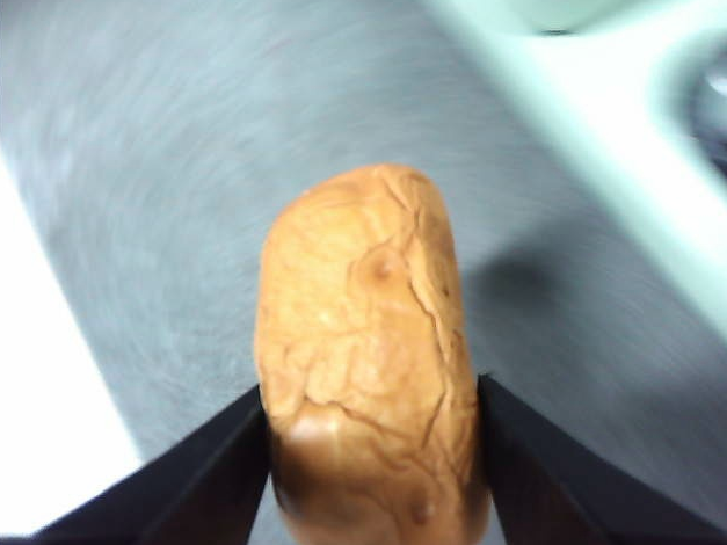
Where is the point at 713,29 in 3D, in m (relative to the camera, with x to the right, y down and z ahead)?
(0.096, -0.067, 0.141)

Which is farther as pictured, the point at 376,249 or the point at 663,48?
the point at 663,48

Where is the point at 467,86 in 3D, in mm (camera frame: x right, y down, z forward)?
(47, -84, 236)

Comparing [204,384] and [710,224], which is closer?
[710,224]

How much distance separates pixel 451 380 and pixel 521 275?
12.1cm

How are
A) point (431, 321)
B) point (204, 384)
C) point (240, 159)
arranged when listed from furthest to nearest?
1. point (240, 159)
2. point (204, 384)
3. point (431, 321)

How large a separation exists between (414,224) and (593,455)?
54mm

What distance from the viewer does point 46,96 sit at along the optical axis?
0.288 meters

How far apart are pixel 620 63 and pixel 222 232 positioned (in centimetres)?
17.4

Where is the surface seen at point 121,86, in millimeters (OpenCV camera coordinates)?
(-127, -98, 279)

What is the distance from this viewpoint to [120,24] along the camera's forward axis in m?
0.290

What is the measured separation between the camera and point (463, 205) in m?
0.223

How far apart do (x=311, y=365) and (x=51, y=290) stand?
207mm

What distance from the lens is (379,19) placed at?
0.837ft

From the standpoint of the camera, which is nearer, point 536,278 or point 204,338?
point 536,278

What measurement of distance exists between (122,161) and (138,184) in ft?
0.056

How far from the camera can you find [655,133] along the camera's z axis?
6.11 inches

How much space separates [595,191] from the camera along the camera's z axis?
17.2cm

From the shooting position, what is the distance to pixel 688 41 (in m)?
0.159

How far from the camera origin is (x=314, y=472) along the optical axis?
0.099 metres

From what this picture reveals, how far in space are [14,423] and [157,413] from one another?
7.1 centimetres

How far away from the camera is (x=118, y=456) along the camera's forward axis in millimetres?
229

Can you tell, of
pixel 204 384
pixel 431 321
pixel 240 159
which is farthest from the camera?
pixel 240 159
